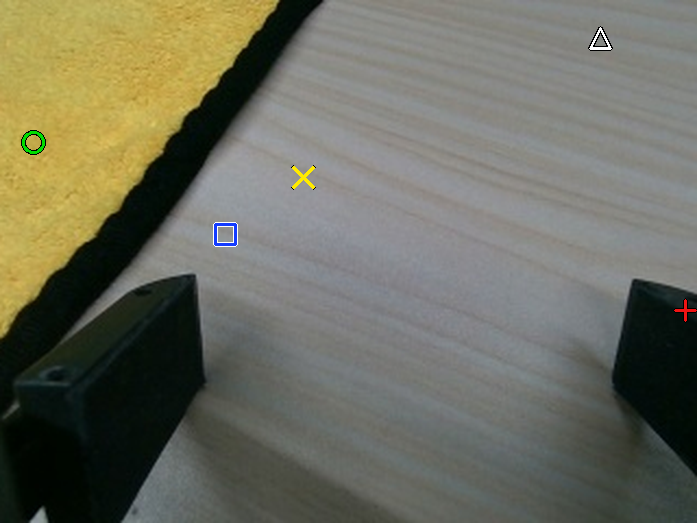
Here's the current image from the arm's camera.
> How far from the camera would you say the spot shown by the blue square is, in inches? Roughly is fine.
5 inches
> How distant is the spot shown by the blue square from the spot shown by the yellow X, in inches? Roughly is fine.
1 inch
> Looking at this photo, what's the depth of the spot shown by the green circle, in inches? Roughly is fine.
5 inches
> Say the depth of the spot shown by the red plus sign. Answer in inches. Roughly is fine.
3 inches
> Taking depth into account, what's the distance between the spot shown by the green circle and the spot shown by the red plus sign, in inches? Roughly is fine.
6 inches
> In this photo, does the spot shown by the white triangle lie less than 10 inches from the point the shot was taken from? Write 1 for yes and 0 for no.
1
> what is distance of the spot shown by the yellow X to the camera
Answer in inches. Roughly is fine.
5 inches
